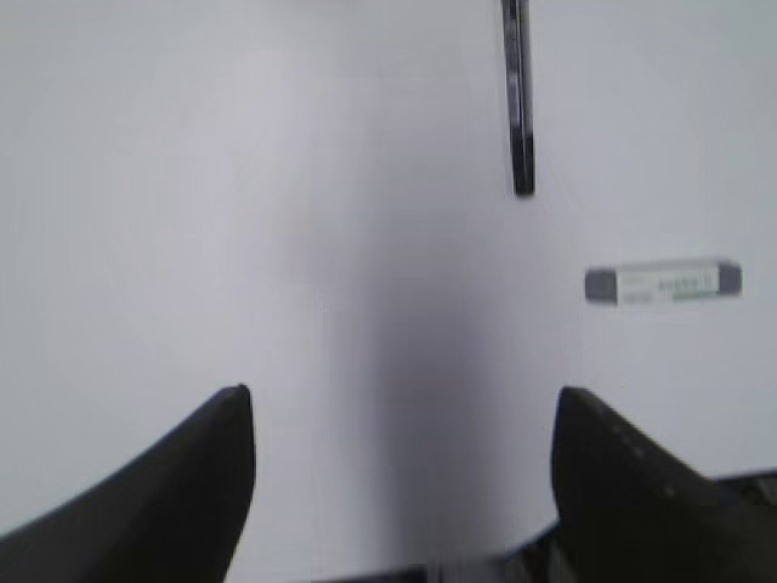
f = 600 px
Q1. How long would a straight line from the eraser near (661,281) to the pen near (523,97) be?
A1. roughly 9.8 cm

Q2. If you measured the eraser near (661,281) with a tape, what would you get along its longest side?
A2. roughly 6.7 cm

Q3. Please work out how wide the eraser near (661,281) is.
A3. roughly 1.8 cm

